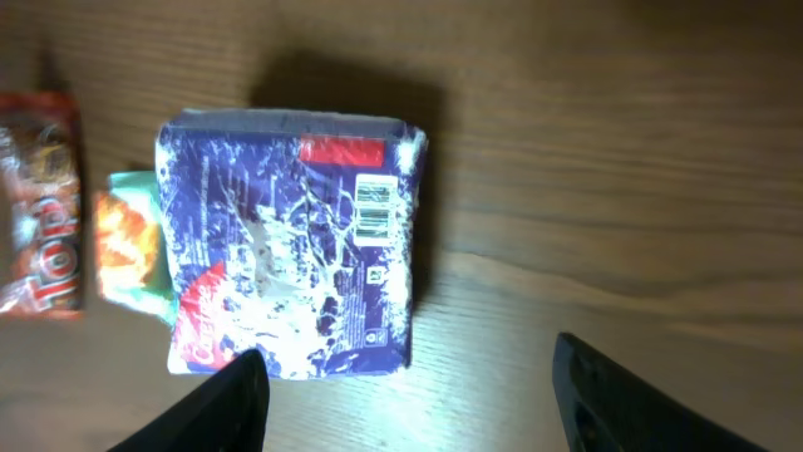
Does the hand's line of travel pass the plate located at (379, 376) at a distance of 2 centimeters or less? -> not in this picture
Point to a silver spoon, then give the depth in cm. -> not in this picture
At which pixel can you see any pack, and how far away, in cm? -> (291, 245), 18.7 centimeters
